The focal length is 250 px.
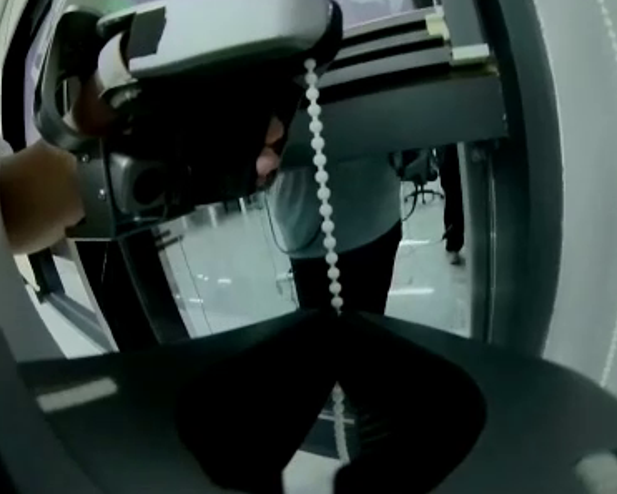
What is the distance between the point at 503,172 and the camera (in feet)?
0.678

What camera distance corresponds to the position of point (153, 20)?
0.056 m

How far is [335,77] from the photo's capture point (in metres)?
0.198

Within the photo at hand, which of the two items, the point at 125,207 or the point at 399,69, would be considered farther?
the point at 399,69

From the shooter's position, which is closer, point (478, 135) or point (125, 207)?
point (125, 207)

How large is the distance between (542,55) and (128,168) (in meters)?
0.272

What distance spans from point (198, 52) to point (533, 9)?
23.2 centimetres

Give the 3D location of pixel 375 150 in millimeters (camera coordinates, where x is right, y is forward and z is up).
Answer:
(64, 224, 92)

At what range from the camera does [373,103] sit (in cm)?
20.6

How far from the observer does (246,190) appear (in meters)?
0.133

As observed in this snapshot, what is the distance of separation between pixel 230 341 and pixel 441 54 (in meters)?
0.244

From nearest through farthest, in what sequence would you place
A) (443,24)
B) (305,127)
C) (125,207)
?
(125,207) < (443,24) < (305,127)

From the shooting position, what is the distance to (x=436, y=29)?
14.8 cm

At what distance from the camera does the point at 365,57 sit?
0.185 meters

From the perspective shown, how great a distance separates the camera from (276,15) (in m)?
0.053

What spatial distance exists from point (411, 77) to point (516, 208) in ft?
0.528

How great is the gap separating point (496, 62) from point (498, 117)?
51 millimetres

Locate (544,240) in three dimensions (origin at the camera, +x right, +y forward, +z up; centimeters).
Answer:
(19.2, 15.8, -0.4)

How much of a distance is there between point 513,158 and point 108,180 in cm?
29.2

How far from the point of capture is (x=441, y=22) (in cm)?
14.3

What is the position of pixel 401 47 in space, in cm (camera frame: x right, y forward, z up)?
(8.1, 17.0, 17.6)

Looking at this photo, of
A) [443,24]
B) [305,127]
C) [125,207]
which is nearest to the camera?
[125,207]
